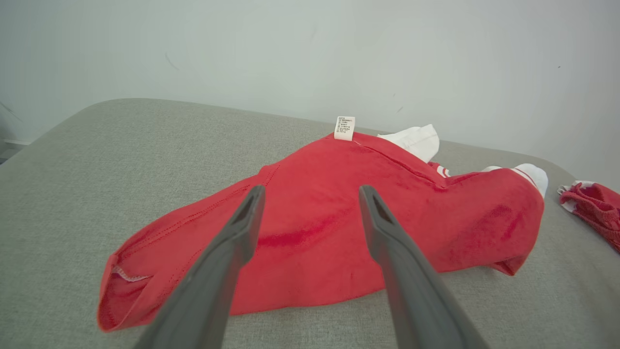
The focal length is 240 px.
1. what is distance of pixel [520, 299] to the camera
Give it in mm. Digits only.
234
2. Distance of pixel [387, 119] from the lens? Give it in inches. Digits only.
26.0
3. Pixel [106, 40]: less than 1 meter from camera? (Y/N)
Y
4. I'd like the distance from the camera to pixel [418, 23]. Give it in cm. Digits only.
51.7
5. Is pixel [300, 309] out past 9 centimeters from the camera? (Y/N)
Y
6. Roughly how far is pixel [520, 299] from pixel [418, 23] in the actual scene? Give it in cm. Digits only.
53.9
